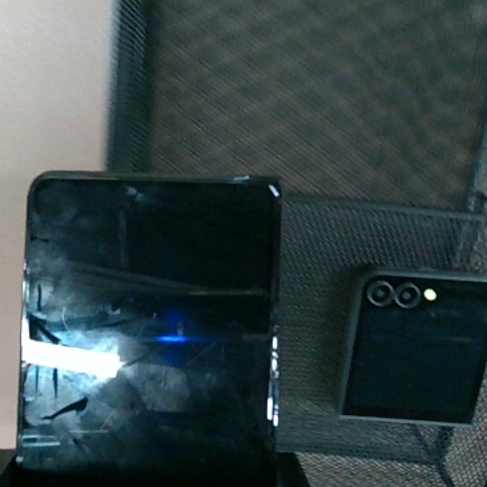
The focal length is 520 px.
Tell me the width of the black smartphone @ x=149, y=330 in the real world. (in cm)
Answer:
7.0 cm
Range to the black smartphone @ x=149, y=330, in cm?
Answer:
14.2 cm
